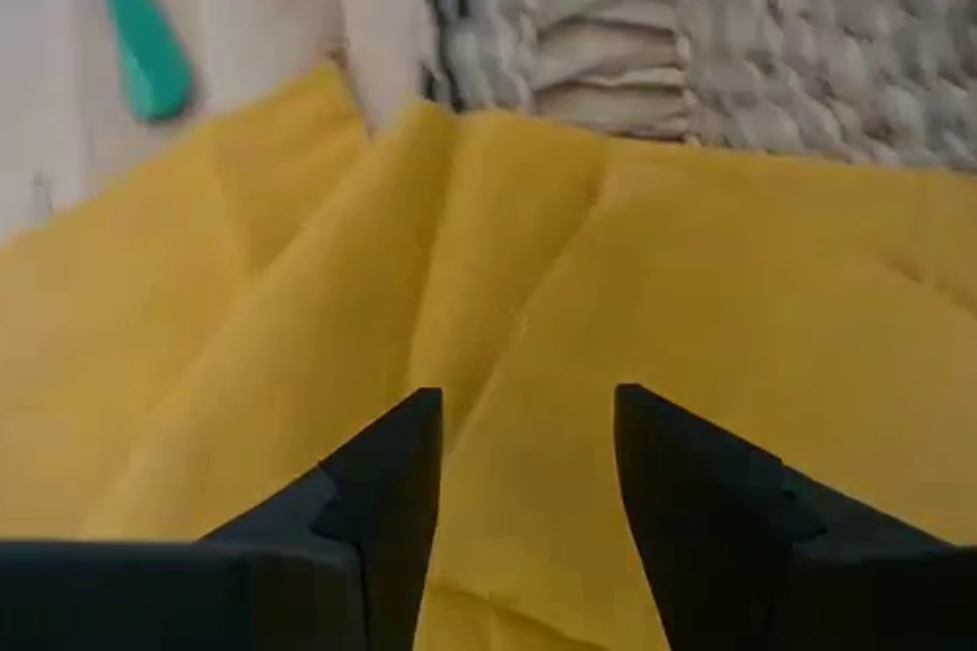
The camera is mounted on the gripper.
> To reach the green handle at (150, 59), how far do I go left or right, up or down, forward or back?
10.7 cm to the left, 6.2 cm up, 10.1 cm forward
